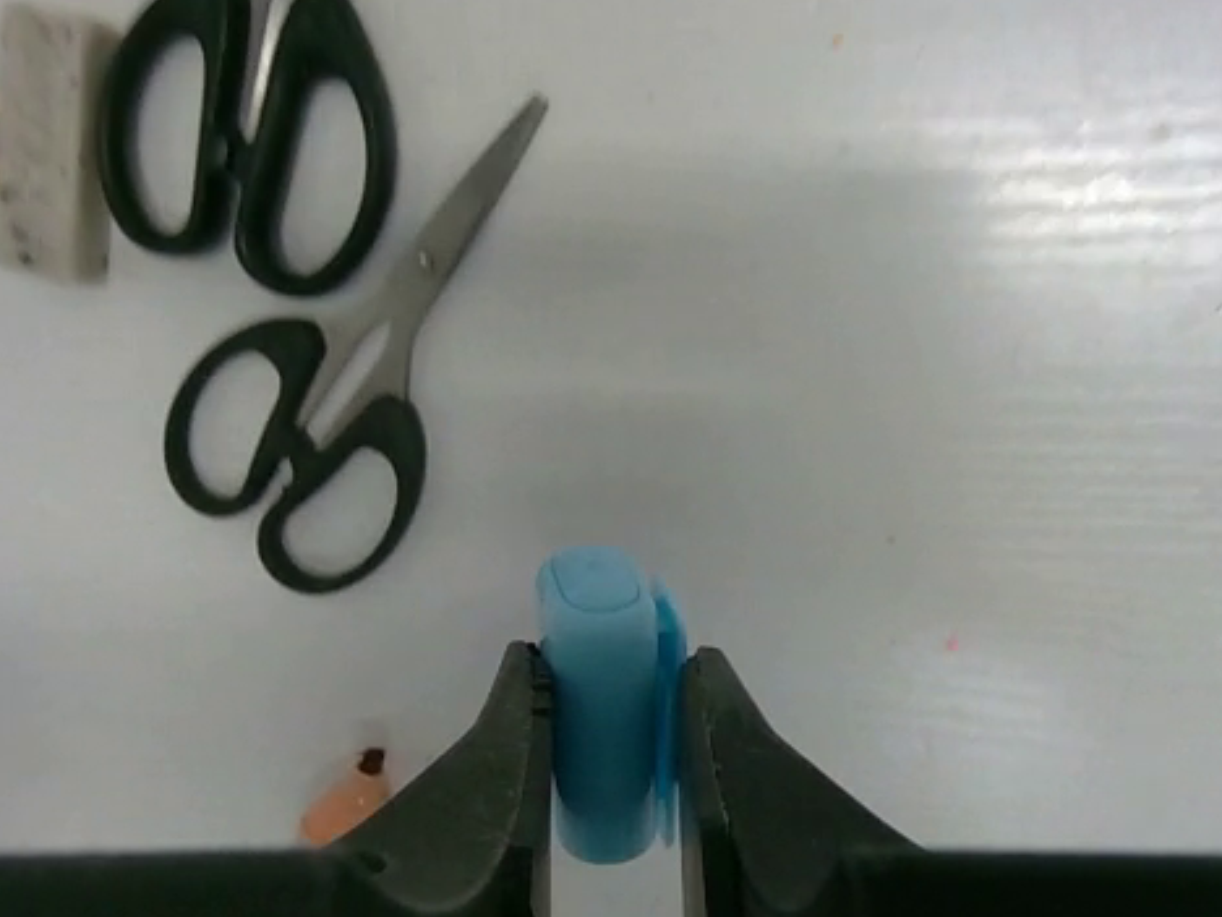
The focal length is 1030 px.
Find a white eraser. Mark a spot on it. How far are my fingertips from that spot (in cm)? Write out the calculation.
Where the fingertips would meet: pixel (623, 673), depth ~ 14.9 cm
White eraser: pixel (53, 53), depth ~ 20.3 cm
Forward = object depth - fingertip depth = 20.3 - 14.9 = 5.4 cm
Right of the fingertips ~ -11.5 cm
Down from the fingertips ~ -11.5 cm
Total distance = sqrt(forward**2 + right**2 + down**2) = sqrt(5.4**2 + (-11.5)**2 + (-11.5)**2) = 17.1 cm
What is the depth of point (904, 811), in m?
0.213
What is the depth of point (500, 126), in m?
0.197
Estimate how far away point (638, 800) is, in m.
0.129
